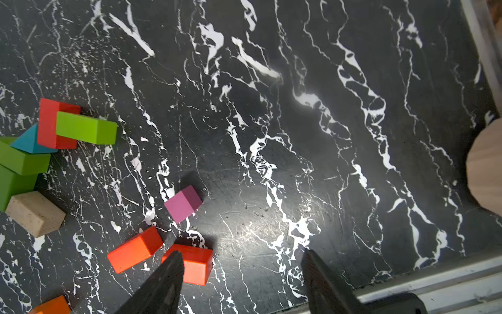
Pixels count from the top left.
Along the gripper's pointing direction, how far is the fingertip plane from the red-orange block at x=143, y=244?
9cm
How much farther forward along the gripper's axis is the green bar at x=77, y=127 than the fingertips?
15cm
I need the approach-axis distance from the fingertips to the red block at x=47, y=139.
16cm
What is the up/down distance the TCP must travel in the tool frame to align with the green bar at x=77, y=127?
2cm up
